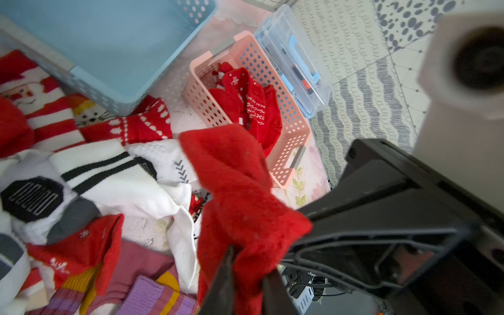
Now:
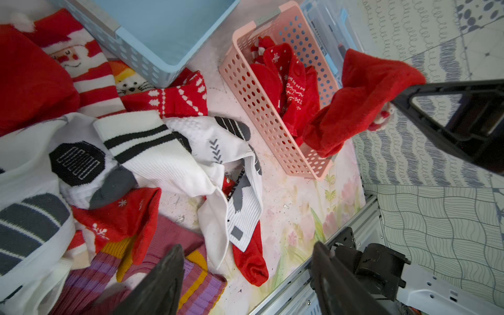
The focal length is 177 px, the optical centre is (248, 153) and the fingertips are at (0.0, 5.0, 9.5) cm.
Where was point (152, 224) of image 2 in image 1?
[113, 251]
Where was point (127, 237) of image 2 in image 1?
[90, 268]
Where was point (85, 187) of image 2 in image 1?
[41, 222]
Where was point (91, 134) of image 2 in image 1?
[47, 168]
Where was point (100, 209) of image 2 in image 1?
[59, 243]
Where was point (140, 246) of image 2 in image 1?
[102, 275]
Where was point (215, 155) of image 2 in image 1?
[181, 175]
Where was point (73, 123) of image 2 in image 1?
[26, 160]
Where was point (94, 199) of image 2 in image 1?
[52, 233]
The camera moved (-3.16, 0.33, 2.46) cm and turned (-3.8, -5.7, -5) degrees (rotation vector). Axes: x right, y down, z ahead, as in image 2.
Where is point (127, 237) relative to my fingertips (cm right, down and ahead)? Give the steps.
In image 1: (90, 268)
Lens distortion: small, but non-square pixels can throw off triangulation
Estimated depth ≈ 21.1 cm
Right of the camera ≈ -14.4 cm
Down from the camera ≈ 9.4 cm
Offset = (right, down, depth) - fingertips = (-14.4, 9.4, 21.1) - (0.0, 5.0, 9.5) = (-14.4, 4.4, 11.6) cm
Between the fingers? no
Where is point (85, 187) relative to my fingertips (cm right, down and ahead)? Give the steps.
In image 1: (41, 222)
Lens distortion: small
Corrected for the turn = (41, 222) rotated by (3.8, 5.7, 5) degrees = (78, 187)
Shift in x = 78 - 85 = -7 px, too small to triangulate
Estimated depth ≈ 19.6 cm
Right of the camera ≈ -18.1 cm
Down from the camera ≈ 3.5 cm
Offset = (right, down, depth) - fingertips = (-18.1, 3.5, 19.6) - (0.0, 5.0, 9.5) = (-18.1, -1.5, 10.1) cm
Between the fingers? no
